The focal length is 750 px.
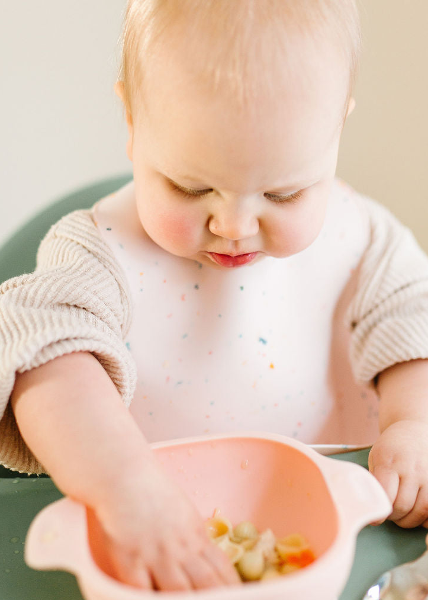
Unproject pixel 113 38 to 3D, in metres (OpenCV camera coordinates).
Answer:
(-0.15, -0.40, 1.16)

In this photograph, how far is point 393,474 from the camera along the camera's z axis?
21.2 inches

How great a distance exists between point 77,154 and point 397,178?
0.54m

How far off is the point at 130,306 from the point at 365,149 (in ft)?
2.38

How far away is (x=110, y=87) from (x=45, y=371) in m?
0.77

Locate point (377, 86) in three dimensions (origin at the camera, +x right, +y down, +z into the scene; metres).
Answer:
(0.27, -0.35, 1.22)

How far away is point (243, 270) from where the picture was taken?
723 mm

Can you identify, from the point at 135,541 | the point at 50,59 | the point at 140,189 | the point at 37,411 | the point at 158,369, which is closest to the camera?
the point at 135,541

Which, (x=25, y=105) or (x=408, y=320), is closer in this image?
(x=408, y=320)

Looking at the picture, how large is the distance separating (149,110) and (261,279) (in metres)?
0.25

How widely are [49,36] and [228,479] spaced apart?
852mm

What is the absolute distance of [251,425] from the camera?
0.75m

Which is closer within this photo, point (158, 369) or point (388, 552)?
point (388, 552)

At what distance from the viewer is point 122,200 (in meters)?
0.71

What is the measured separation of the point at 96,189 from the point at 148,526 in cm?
62

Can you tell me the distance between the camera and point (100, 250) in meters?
0.66

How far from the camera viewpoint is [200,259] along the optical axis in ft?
2.13

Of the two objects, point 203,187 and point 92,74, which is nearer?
point 203,187

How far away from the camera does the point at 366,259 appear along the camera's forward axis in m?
0.75

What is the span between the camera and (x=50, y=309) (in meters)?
0.57

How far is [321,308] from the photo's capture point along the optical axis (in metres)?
0.76

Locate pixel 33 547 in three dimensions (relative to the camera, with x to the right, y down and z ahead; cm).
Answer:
(-9, 13, 38)

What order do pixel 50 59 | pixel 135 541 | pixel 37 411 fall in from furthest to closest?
pixel 50 59, pixel 37 411, pixel 135 541
